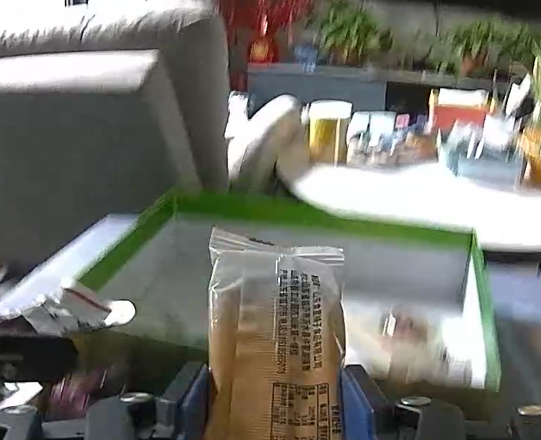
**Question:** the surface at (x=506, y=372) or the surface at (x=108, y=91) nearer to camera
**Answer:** the surface at (x=506, y=372)

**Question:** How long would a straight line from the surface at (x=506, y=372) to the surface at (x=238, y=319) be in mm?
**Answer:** 284 mm

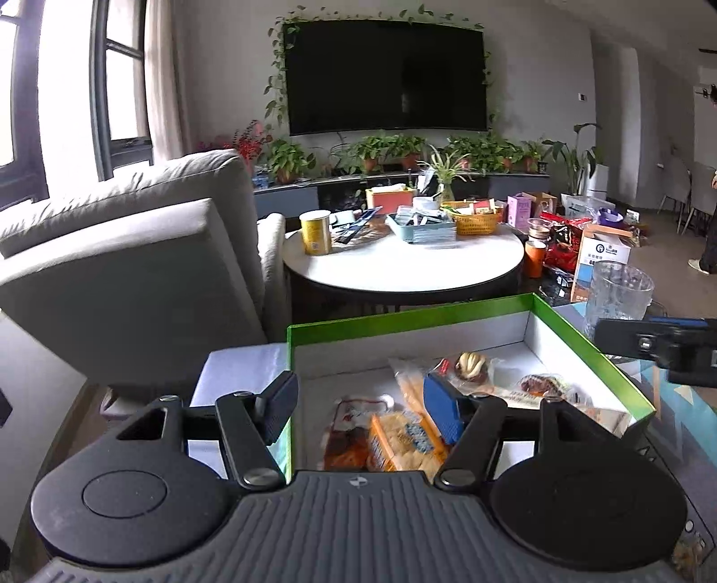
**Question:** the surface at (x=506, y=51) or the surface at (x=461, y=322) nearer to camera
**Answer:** the surface at (x=461, y=322)

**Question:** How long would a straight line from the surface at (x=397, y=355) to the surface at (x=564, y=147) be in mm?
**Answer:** 3104 mm

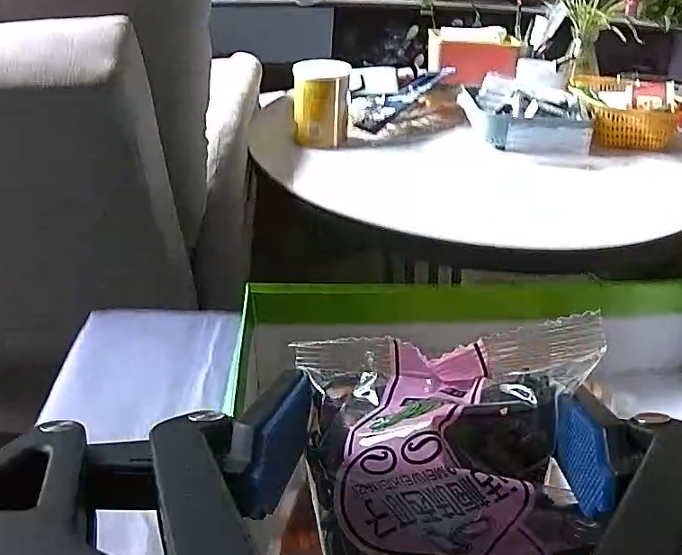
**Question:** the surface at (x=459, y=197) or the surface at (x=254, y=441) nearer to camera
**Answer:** the surface at (x=254, y=441)

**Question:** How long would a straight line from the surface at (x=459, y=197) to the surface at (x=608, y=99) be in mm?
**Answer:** 404 mm

